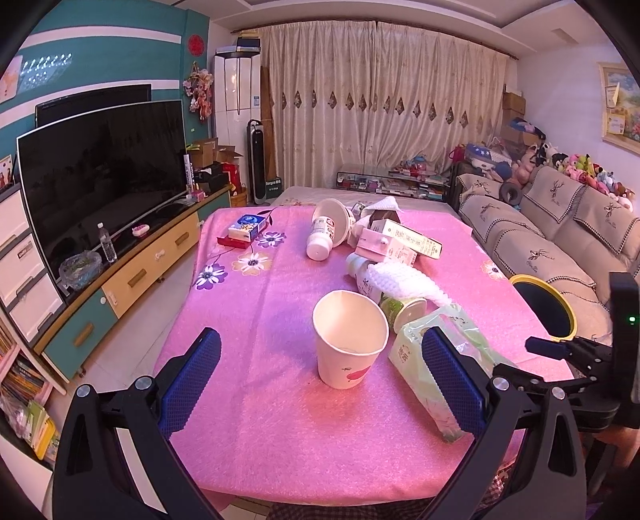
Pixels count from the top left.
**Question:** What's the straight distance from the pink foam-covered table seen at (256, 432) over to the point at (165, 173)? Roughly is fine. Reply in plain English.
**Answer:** 2.0 meters or so.

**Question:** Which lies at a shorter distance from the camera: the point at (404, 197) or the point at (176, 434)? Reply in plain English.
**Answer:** That would be the point at (176, 434).

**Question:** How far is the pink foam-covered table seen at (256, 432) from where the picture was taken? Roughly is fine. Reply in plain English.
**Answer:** Around 0.2 meters.

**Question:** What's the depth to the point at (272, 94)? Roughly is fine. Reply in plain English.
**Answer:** It's 2.4 meters away.

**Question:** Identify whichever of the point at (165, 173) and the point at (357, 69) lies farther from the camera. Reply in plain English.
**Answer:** That's the point at (357, 69).

